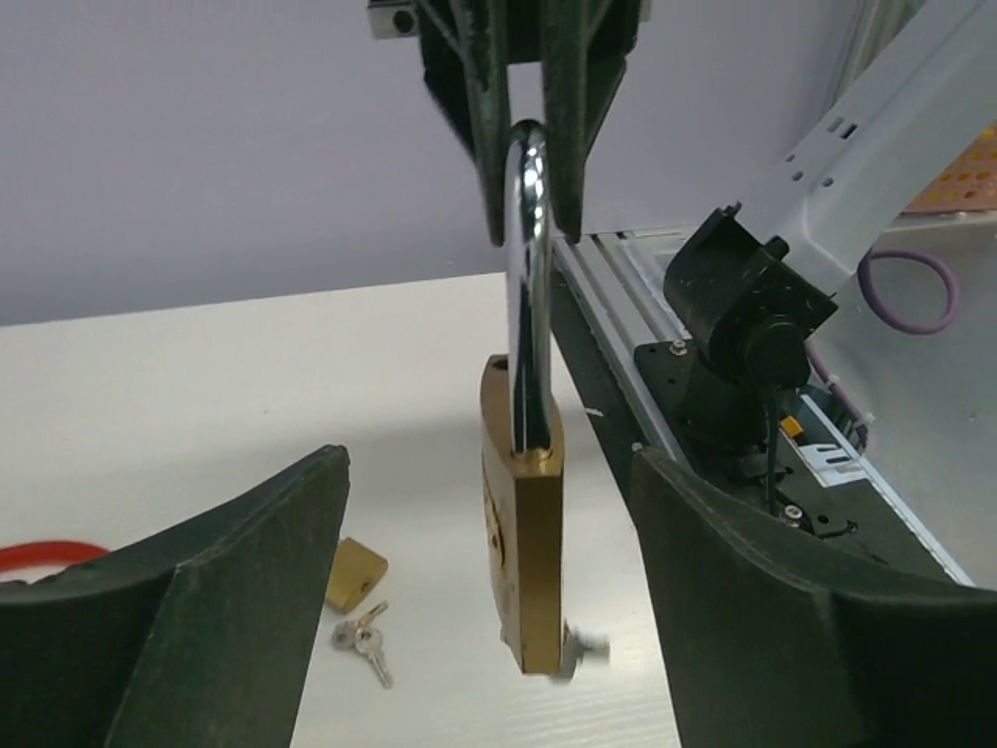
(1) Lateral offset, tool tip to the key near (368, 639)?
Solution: For the key near (368, 639): 6.7 centimetres to the left.
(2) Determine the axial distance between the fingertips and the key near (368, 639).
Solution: Estimated 1.9 centimetres.
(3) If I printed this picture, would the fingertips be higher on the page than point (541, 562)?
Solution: Yes.
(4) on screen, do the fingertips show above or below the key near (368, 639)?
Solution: In the 2D image, the fingertips are above the key near (368, 639).
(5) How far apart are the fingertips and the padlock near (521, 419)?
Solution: The gap is 3.5 centimetres.
